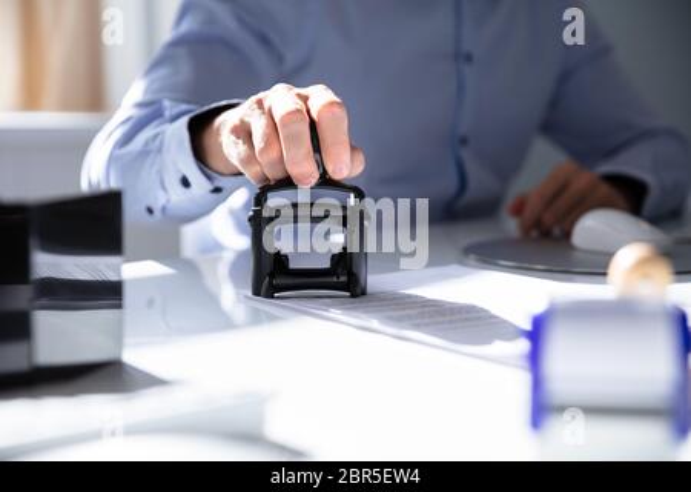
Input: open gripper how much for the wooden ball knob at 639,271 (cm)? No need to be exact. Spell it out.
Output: three centimetres
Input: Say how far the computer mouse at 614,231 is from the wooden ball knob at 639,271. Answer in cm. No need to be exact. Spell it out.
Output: forty centimetres
